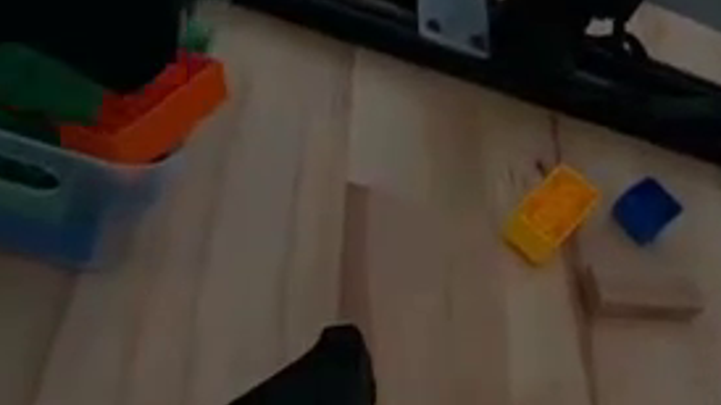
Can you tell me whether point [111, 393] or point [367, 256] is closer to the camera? Point [111, 393].
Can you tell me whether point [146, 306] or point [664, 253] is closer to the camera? Point [146, 306].
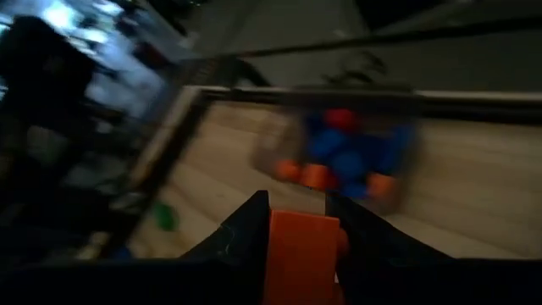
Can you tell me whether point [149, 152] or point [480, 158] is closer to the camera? Point [480, 158].
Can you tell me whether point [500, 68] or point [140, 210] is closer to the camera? Point [140, 210].
